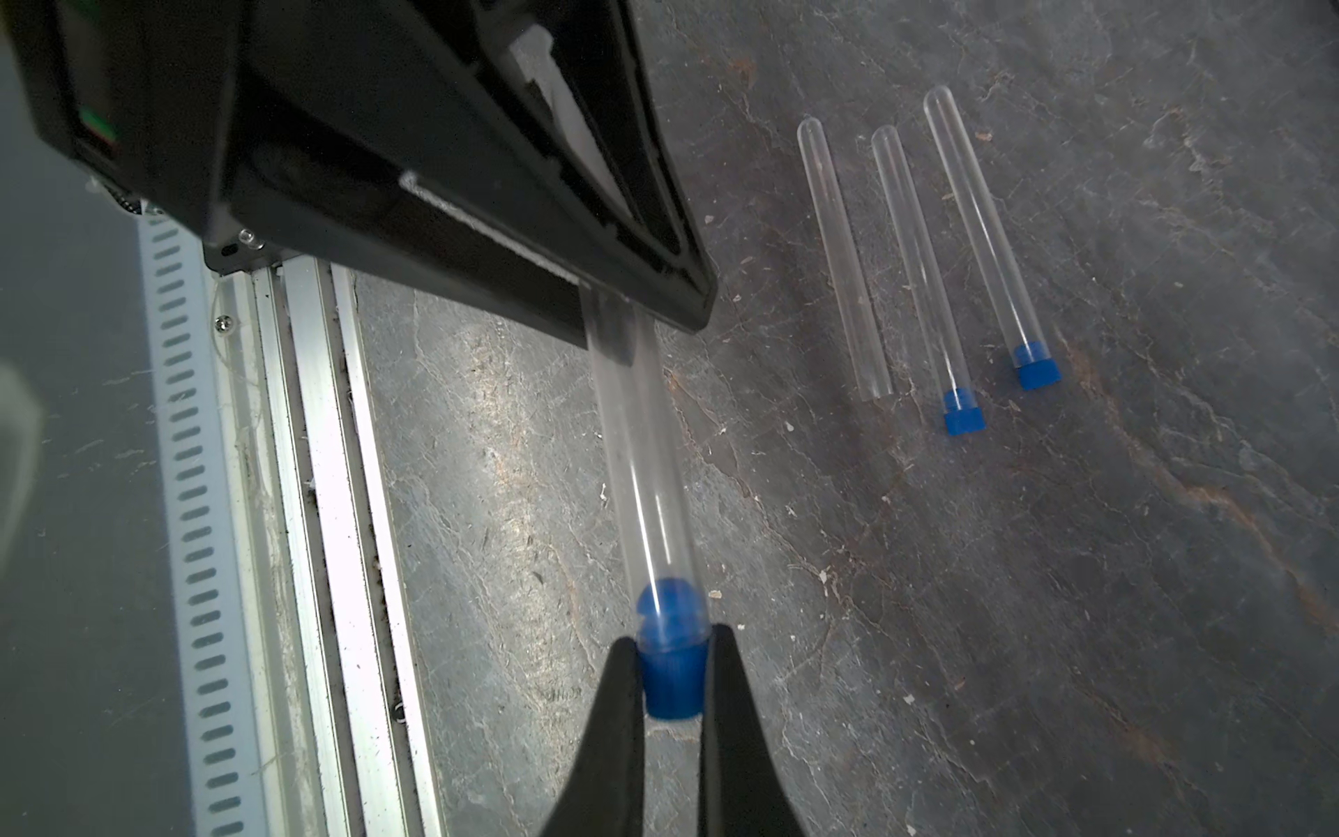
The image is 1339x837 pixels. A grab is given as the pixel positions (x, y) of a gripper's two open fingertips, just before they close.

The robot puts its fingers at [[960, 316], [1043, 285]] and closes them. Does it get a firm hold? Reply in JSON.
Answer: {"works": true}

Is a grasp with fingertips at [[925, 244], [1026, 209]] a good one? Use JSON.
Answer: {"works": false, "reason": "blocked"}

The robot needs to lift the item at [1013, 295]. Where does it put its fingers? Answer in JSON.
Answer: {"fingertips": [[948, 255], [1018, 238]]}

